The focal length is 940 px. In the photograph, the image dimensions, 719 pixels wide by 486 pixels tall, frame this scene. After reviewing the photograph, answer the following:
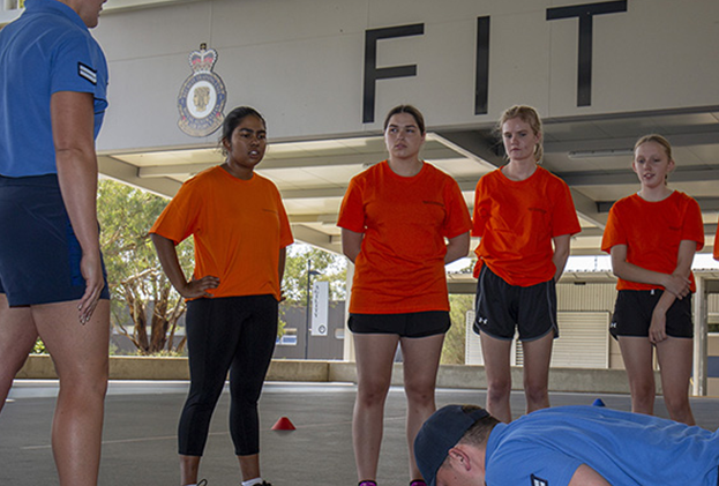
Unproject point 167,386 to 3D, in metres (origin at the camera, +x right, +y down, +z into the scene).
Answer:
(-3.68, 2.75, 18.01)

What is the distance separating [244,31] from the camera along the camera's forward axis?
34.5ft

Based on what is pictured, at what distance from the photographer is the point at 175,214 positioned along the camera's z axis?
393 cm

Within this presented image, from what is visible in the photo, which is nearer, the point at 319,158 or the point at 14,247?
the point at 14,247

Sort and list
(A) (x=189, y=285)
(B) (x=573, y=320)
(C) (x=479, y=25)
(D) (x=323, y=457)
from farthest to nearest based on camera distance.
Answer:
(B) (x=573, y=320) > (C) (x=479, y=25) > (D) (x=323, y=457) > (A) (x=189, y=285)

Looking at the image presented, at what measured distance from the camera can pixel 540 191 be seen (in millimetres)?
4312

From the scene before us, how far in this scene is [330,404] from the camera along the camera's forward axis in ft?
41.6

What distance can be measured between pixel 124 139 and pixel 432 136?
435cm

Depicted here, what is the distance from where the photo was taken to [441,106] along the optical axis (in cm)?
948

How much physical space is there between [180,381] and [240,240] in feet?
59.9

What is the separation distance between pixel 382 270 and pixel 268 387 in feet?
49.3

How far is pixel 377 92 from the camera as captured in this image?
32.2 ft

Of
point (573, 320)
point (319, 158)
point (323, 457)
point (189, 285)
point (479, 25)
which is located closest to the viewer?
point (189, 285)

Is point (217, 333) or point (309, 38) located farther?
point (309, 38)

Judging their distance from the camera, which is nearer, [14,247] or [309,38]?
[14,247]

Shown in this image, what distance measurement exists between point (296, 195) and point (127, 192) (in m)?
10.1

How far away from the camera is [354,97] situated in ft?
32.6

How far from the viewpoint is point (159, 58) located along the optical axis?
1096cm

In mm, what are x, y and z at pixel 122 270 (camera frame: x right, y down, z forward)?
(-7187, 848, 28647)

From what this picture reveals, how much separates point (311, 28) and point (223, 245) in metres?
6.69

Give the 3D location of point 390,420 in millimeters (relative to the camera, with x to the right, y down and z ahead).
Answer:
(323, 1842, 9692)

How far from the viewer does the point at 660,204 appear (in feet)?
15.2

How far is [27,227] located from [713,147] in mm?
13349
